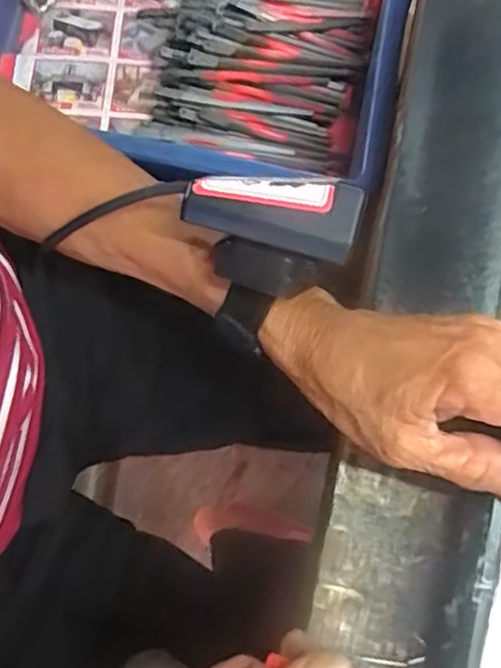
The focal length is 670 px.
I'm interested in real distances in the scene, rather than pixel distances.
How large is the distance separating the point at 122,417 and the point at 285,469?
0.528m

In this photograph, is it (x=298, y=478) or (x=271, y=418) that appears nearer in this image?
(x=271, y=418)

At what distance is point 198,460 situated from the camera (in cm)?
92.9

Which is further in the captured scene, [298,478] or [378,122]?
[298,478]

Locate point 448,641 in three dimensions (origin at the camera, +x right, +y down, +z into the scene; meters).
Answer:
(0.084, 0.130, 0.295)

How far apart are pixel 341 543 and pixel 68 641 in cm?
18.4

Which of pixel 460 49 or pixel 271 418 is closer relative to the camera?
pixel 460 49

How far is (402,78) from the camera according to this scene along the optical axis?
1.118 ft

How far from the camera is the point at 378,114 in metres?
0.356

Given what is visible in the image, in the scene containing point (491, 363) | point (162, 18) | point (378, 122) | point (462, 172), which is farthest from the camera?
point (162, 18)

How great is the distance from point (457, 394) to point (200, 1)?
35.5cm

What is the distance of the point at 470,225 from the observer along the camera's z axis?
312 mm

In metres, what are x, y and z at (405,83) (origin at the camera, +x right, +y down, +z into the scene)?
(0.080, -0.130, 0.338)

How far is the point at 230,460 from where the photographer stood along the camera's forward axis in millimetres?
929

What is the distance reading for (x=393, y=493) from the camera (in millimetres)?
310

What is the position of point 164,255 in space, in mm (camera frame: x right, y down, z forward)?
(-38, -35, 292)

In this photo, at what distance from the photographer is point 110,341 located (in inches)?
15.92

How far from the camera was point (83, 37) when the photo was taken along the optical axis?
461 millimetres

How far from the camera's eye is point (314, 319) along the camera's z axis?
273 millimetres

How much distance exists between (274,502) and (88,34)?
0.634m

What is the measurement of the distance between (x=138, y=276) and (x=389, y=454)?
14.0cm

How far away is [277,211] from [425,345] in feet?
0.249

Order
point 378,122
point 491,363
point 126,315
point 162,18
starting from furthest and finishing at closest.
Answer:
point 162,18 → point 126,315 → point 378,122 → point 491,363
